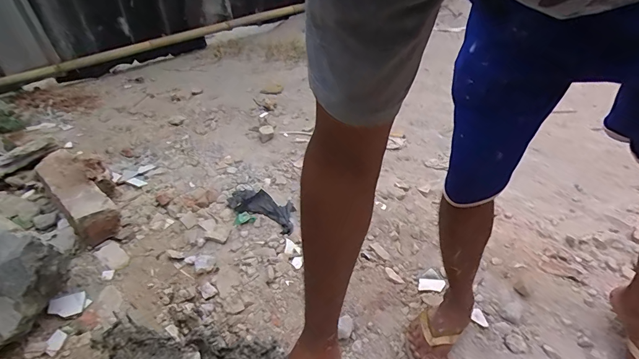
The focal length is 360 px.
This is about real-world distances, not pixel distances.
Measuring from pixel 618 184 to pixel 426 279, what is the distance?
928 mm

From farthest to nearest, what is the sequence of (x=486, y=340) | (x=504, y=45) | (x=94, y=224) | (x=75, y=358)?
1. (x=94, y=224)
2. (x=486, y=340)
3. (x=75, y=358)
4. (x=504, y=45)

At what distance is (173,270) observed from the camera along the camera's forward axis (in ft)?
3.256

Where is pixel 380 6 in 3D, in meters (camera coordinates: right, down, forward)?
(0.038, -0.108, 0.223)

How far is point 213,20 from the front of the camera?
2599 millimetres

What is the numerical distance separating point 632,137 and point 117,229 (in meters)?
1.259

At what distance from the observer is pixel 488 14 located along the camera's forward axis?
1.686 feet

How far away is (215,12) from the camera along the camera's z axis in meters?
2.613

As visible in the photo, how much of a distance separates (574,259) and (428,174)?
0.557 metres

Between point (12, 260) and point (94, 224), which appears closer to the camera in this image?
point (12, 260)

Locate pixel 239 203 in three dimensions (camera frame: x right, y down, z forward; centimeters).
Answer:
(-26.5, 8.2, 119.4)

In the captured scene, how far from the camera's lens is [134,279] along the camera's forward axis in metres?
0.947

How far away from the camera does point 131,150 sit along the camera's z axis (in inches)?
61.75

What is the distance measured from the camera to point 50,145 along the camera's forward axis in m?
1.231

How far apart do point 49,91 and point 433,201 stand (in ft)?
6.131

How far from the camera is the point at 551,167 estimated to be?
4.702ft

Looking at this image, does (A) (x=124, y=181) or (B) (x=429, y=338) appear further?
(A) (x=124, y=181)

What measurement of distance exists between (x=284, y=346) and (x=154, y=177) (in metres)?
0.824

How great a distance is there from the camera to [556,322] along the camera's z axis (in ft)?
3.084

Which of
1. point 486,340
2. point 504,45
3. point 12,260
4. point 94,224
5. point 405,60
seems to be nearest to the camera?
point 405,60

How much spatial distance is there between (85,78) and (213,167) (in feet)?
3.580

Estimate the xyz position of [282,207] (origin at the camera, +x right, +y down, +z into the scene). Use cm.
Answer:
(-12.3, 9.2, 119.9)

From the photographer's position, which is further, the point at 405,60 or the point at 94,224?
the point at 94,224
